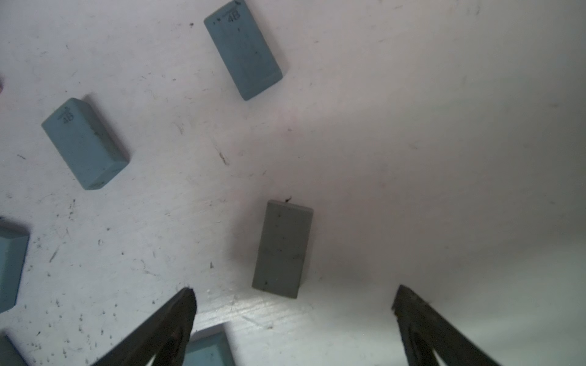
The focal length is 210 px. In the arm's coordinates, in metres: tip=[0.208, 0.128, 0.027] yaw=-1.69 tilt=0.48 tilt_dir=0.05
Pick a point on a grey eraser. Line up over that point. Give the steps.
Grey eraser: pixel (281, 250)
Spot straight below the gripper: (297, 283)
Gap right in the picture ≈ -0.009 m
Gap up in the picture ≈ 0.016 m
Picture right, in the arm's axes = (cos(yaw), sin(yaw)) = (cos(-1.69), sin(-1.69)) = (-0.119, -0.993)
Picture up, in the arm's axes = (-sin(yaw), cos(yaw)) = (0.993, -0.119)
Move = gap right × picture right + gap up × picture up = -0.009 × (-0.119, -0.993) + 0.016 × (0.993, -0.119) = (0.017, 0.007) m
Target = tip + move = (0.208, 0.128) + (0.017, 0.007) = (0.225, 0.135) m
Distance to move = √(0.017² + 0.007²) = 0.018 m
Already lined up (within 0.02 m)? 0.018 < 0.02, so yes
